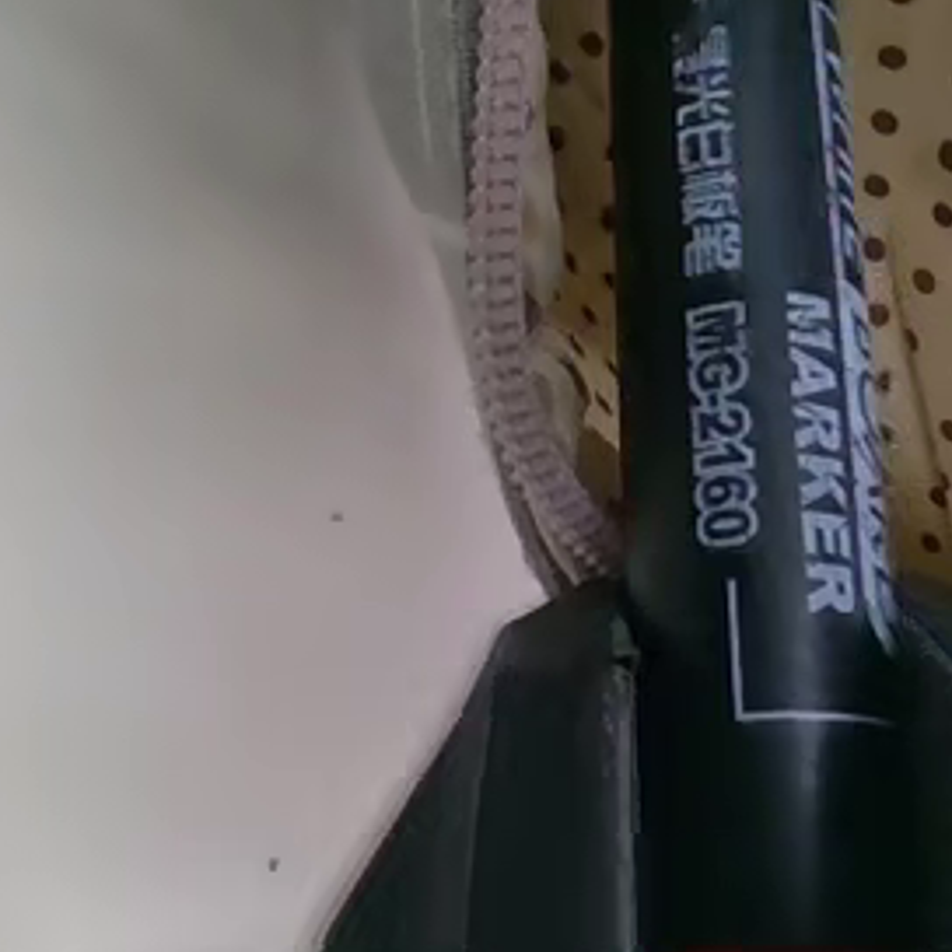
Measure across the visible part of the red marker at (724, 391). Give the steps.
Real size ~ 1.7 cm
Edge pixels: (620, 395), (869, 386)
Size in the image = sqrt((869 - 620)**2 + (395 - 386)**2) = 249 px
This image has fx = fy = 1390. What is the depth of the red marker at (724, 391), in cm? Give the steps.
Depth = focal length * real size / size in the image = 1390 * 1.7 / 249 = 9.5 cm
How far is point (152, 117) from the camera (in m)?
0.157
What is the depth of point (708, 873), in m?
0.083
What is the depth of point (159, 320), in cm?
15.8
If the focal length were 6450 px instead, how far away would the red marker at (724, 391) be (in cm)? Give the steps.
Depth = focal length * real size / size in the image = 6450 * 1.7 / 249 = 44.0 cm
